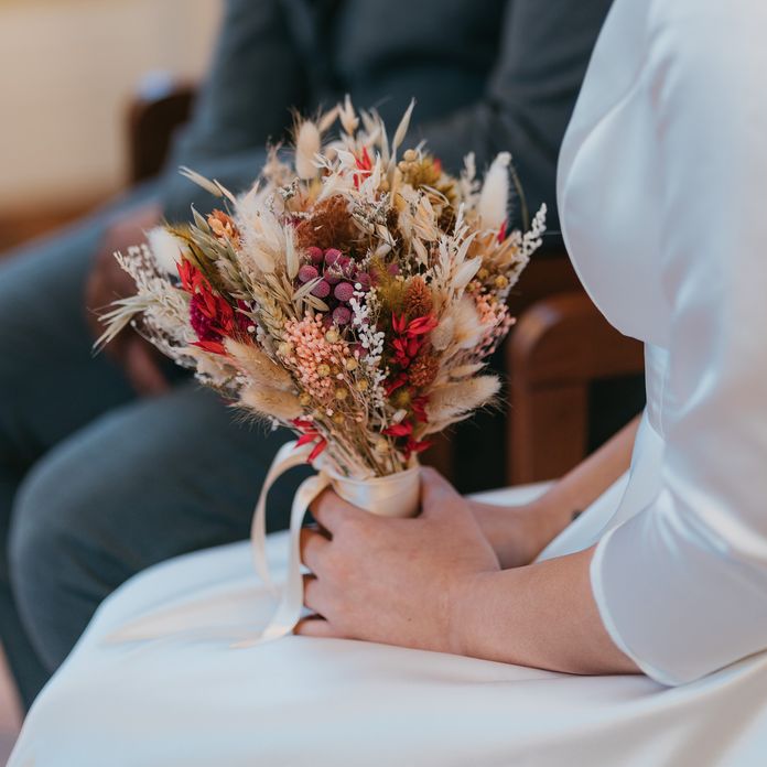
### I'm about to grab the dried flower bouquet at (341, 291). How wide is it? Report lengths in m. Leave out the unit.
0.210

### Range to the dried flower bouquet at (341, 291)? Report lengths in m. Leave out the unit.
0.729

